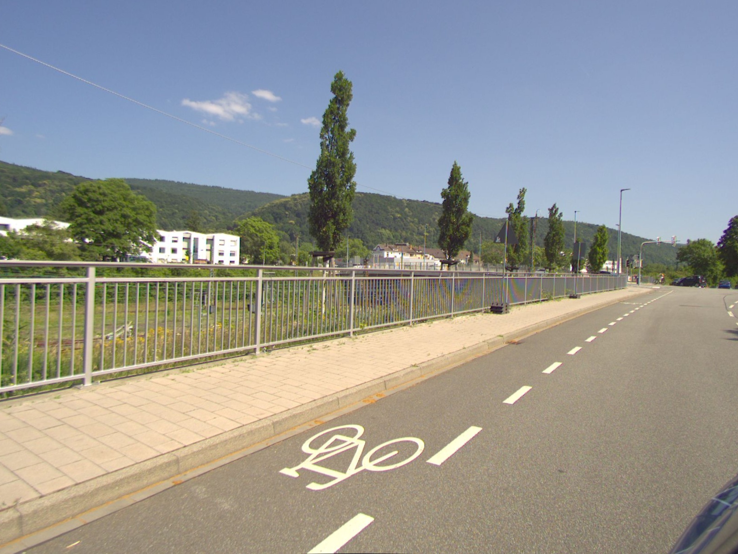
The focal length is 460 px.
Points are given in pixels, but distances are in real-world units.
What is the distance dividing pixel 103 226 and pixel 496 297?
7750 centimetres

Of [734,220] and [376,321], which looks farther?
[734,220]

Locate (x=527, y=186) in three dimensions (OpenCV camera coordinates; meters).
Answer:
(7.96, -4.34, 23.09)

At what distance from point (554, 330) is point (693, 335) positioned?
10.2 ft

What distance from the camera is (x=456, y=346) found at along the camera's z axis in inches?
332

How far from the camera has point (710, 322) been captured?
14.2 meters

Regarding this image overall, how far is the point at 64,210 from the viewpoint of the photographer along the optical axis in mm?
75719

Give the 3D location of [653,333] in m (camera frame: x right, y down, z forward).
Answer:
(7.19, 1.37, 11.78)

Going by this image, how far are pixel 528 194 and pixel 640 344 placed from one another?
46.7 feet

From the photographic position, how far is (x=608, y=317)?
15.5 meters

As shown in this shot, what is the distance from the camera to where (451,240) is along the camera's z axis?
55.1 ft

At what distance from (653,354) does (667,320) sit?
7.86m

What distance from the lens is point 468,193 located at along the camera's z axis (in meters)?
16.8

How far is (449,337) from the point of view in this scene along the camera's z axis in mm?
9416

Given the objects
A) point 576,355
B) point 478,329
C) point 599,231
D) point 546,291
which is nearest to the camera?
point 576,355

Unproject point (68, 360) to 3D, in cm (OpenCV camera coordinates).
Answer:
(-438, 118, 658)

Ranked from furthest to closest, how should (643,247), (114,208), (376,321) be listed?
(114,208) → (643,247) → (376,321)

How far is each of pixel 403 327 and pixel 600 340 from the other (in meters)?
4.44

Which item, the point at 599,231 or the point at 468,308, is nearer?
the point at 468,308

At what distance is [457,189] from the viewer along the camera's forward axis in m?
17.1

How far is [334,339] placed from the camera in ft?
27.9

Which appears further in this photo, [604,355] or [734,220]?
[734,220]

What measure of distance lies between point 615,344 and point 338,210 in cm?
672
